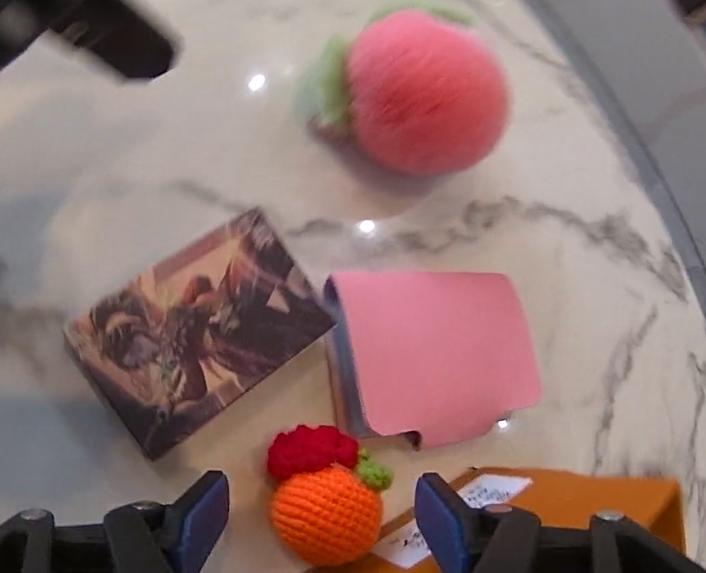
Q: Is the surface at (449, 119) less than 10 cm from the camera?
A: No.
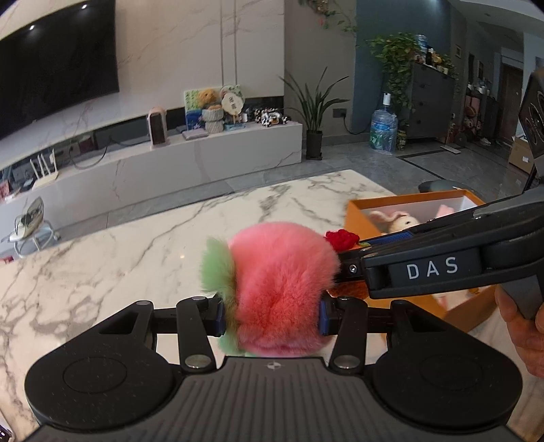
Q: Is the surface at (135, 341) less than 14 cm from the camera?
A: Yes.
